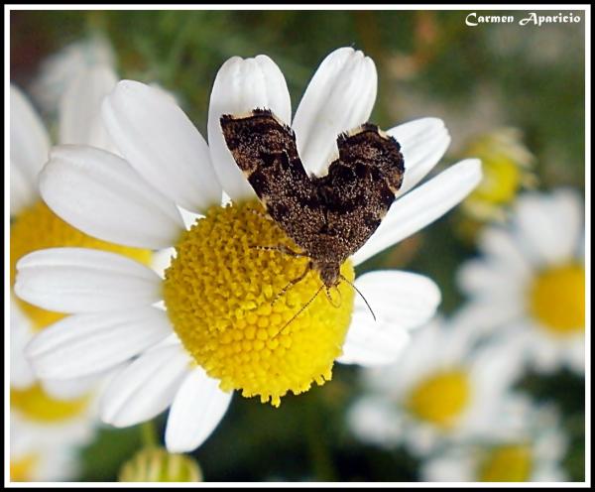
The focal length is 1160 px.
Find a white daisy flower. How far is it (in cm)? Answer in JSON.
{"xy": [219, 254], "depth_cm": 4.2}
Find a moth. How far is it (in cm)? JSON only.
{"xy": [317, 198], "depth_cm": 4.3}
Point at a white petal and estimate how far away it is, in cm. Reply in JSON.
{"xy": [84, 281], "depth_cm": 4.4}
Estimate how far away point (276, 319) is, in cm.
4.2
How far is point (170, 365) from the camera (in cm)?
4.6
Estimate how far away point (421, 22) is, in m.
0.065
